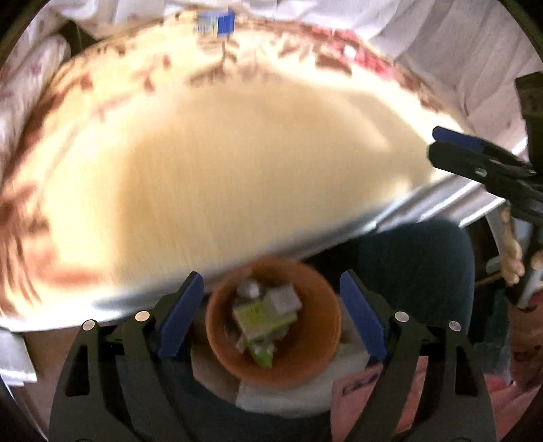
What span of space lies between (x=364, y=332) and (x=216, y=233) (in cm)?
10.4

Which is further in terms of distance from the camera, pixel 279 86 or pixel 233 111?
pixel 279 86

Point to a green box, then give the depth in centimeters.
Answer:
(257, 316), 42.7 centimeters

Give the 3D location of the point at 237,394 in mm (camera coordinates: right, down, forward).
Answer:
(-66, 325, 289)

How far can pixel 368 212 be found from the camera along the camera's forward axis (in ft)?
0.62

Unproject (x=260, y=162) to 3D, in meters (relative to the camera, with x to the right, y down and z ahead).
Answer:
(-0.009, -0.041, 0.142)

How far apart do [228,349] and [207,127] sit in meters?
0.38

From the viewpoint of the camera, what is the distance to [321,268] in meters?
0.56

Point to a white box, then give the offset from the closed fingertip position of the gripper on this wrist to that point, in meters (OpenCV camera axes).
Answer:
(283,299), offset (0.024, 0.138, 0.307)

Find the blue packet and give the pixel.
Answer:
(217, 24)

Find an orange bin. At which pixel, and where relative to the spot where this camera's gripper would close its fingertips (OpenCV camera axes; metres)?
(305, 356), offset (0.068, 0.248, 0.235)

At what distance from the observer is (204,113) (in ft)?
0.50

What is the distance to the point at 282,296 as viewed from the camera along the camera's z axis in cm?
44.0

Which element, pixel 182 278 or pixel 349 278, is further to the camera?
pixel 182 278

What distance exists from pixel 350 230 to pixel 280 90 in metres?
0.16

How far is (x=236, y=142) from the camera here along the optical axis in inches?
5.61

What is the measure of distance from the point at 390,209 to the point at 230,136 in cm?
18.7

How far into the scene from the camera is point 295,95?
190 mm

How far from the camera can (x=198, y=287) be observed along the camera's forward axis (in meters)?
0.10

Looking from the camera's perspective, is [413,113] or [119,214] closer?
[119,214]

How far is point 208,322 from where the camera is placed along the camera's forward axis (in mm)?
297
